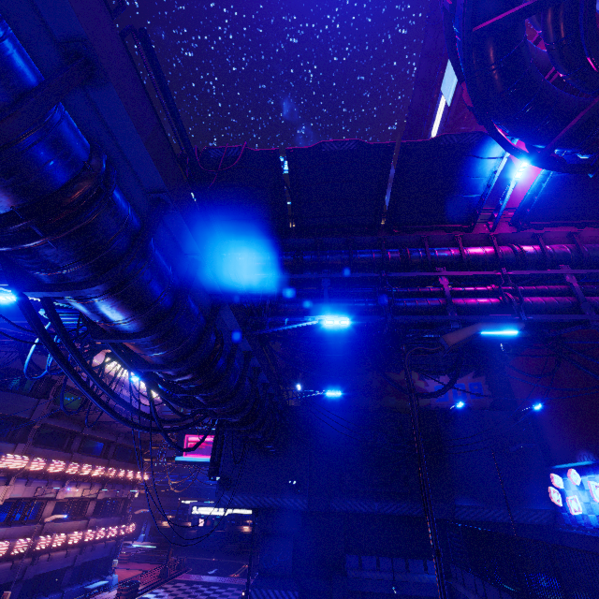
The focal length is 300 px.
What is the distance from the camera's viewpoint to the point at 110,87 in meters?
3.71

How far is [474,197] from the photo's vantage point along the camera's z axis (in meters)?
12.9

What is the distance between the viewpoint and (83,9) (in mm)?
3250

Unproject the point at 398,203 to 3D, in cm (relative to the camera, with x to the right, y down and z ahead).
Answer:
(439, -427, 1332)

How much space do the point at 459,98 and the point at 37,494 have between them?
4851 cm

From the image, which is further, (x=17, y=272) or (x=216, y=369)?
(x=216, y=369)

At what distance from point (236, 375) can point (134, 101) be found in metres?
7.50

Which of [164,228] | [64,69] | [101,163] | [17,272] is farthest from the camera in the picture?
[164,228]

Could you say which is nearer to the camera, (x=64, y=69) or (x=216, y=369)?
(x=64, y=69)

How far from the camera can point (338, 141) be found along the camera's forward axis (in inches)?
436

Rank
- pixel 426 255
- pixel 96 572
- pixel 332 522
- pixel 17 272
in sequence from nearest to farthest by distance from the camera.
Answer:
pixel 17 272 < pixel 426 255 < pixel 332 522 < pixel 96 572

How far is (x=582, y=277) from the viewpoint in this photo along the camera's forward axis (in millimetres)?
13180

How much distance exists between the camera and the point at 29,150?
306 cm

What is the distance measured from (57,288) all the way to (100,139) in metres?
2.23

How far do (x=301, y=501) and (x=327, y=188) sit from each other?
59.7ft

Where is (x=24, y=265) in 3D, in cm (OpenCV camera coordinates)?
(-362, -45, 394)

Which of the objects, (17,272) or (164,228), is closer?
(17,272)

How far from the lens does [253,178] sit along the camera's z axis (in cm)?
1260

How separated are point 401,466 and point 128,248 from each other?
2091 centimetres

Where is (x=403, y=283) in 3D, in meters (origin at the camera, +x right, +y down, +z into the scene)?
(5.01, -0.79, 14.39)

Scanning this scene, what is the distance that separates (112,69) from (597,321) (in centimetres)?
1581

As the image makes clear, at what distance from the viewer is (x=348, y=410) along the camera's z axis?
23359mm

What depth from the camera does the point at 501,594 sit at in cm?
1152
